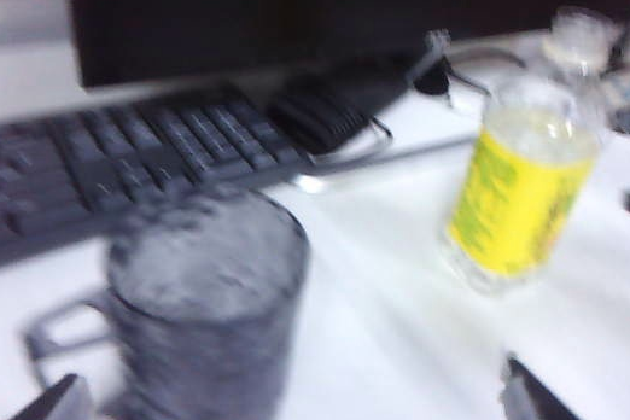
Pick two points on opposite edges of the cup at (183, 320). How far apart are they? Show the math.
Real size ≈ 11.1 cm
Endpoints: (123, 416), (264, 195)
Size in the image = sqrt((264 - 123)^2 + (416 - 195)^2) = 262 px
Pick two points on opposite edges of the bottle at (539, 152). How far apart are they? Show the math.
Real size ≈ 6.1 cm
Endpoints: (481, 133), (589, 169)
Size in the image = sqrt((589 - 481)^2 + (169 - 133)^2) = 114 px
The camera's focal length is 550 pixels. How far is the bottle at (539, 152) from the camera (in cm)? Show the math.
Depth = focal length * real size / size in the image = 550 * 6.1 / 114 = 29.4 cm
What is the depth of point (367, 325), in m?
0.310
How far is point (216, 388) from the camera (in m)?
0.208
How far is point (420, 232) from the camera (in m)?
0.384
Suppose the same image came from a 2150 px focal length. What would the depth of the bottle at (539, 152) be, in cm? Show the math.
Depth = focal length * real size / size in the image = 2150 * 6.1 / 114 = 115.0 cm
